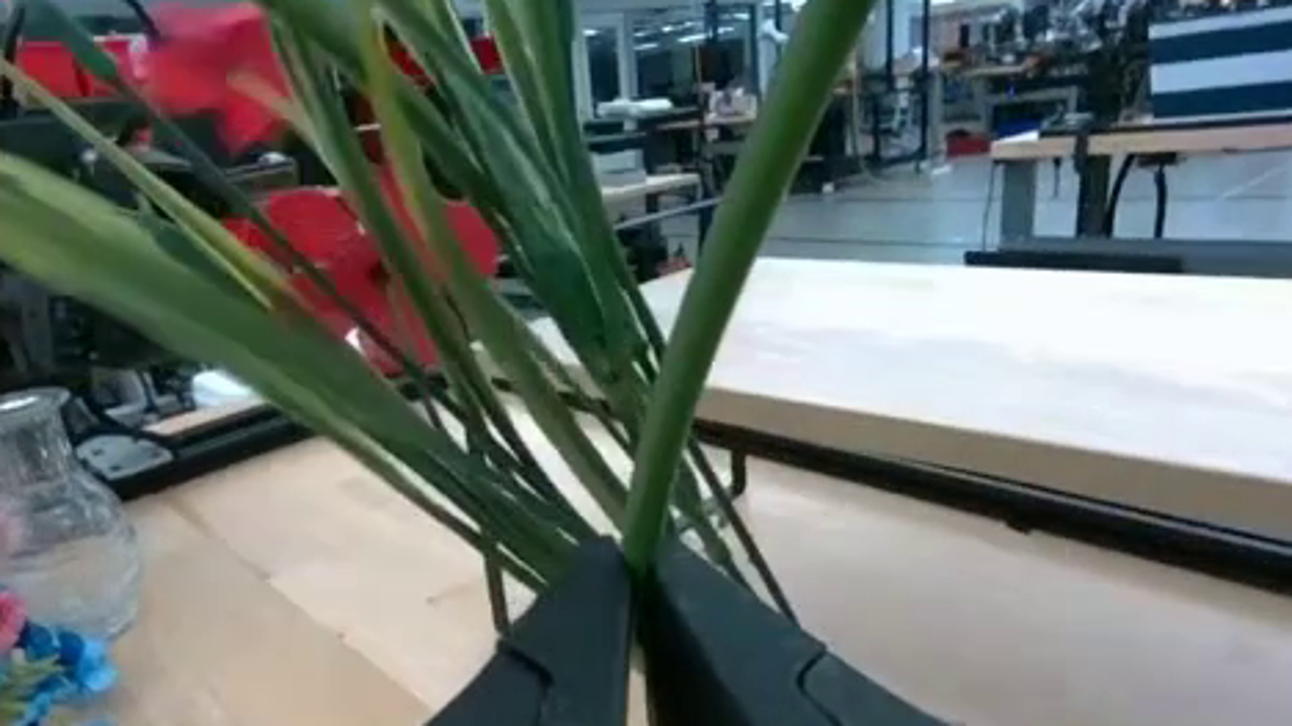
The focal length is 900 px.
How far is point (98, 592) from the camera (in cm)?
47.0
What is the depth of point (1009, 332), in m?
0.319
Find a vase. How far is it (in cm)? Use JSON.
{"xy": [67, 558], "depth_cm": 46.4}
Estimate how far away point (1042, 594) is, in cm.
41.6
